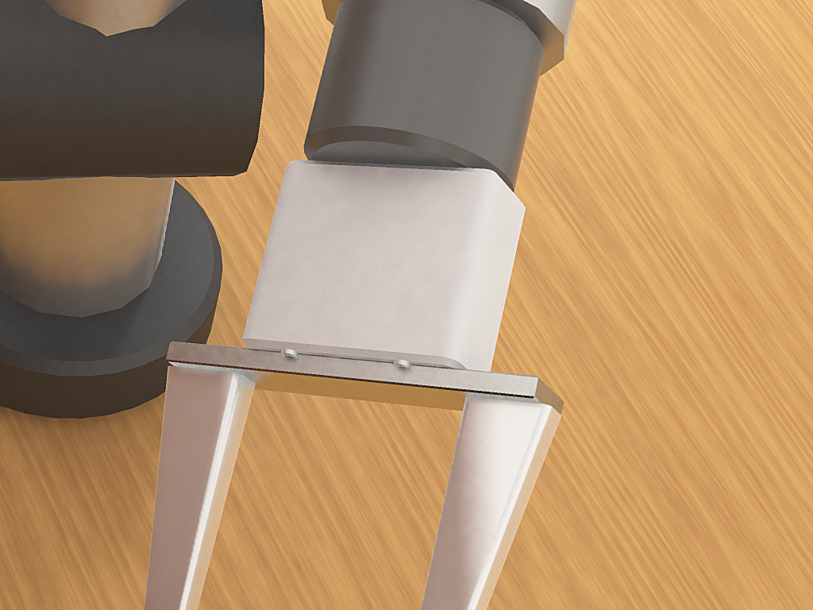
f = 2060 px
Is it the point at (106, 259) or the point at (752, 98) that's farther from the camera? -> point at (752, 98)
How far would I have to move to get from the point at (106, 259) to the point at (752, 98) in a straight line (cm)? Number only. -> 38
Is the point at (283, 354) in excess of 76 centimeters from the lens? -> no
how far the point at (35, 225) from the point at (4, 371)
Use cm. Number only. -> 6
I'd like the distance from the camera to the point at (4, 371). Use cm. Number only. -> 78
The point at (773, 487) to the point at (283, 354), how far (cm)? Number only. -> 36
